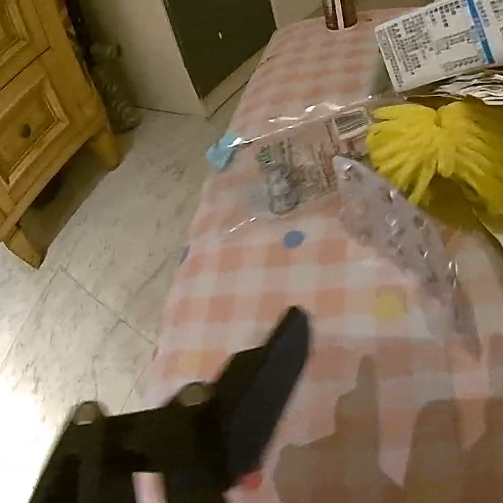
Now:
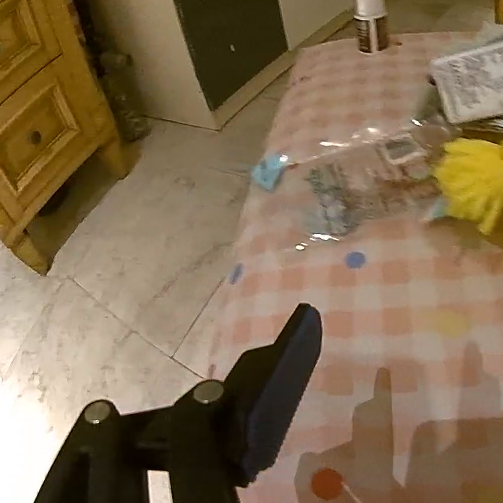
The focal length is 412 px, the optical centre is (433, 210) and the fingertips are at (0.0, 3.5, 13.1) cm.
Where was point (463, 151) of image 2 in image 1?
[391, 115]
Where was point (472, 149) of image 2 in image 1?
[402, 113]
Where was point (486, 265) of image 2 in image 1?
[428, 243]
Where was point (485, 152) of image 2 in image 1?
[416, 116]
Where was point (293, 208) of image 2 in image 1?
[240, 187]
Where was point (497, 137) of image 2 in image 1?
[435, 101]
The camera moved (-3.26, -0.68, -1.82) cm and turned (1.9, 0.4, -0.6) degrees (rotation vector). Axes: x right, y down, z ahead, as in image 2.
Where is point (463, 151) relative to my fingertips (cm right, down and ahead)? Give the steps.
In image 1: (391, 115)
Lens distortion: small
Corrected for the turn = (391, 115) rotated by (-1.9, -0.4, 0.6) degrees = (389, 129)
Shift in x = 389 - 463 = -74 px
Pixels from centre = 389 - 433 = -44 px
Depth = (focal length * move right - pixels from centre * move ahead) / shift = (412 * (-3.26) - (-44) * (-1.82)) / (-74) = (-1343.12 - 80.08) / (-74) = -1423.2 / (-74) = 19.2 cm
Right of the camera = (x - centre x) * depth / focal length = (463 - 433) * 19.2 / 412 = 1.4 cm
Down from the camera = (y - centre y) * depth / focal length = (151 - 210) * 19.2 / 412 = -2.7 cm
Offset = (right, down, depth) - fingertips = (1.4, -2.7, 19.2) - (0.0, 3.5, 13.1) = (1.4, -6.2, 6.1) cm
Is that point where the fingertips would close? no
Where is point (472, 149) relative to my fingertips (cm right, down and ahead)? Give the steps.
In image 1: (402, 113)
Lens distortion: small
Corrected for the turn = (402, 113) rotated by (-1.9, -0.4, 0.6) degrees = (400, 127)
Shift in x = 400 - 472 = -72 px
Pixels from centre = 400 - 433 = -33 px
Depth = (focal length * move right - pixels from centre * move ahead) / shift = (412 * (-3.26) - (-33) * (-1.82)) / (-72) = (-1343.12 - 60.06) / (-72) = -1403.18 / (-72) = 19.5 cm
Right of the camera = (x - centre x) * depth / focal length = (472 - 433) * 19.5 / 412 = 1.8 cm
Down from the camera = (y - centre y) * depth / focal length = (149 - 210) * 19.5 / 412 = -2.9 cm
Offset = (right, down, depth) - fingertips = (1.8, -2.9, 19.5) - (0.0, 3.5, 13.1) = (1.8, -6.4, 6.4) cm
Is that point where the fingertips would close? no
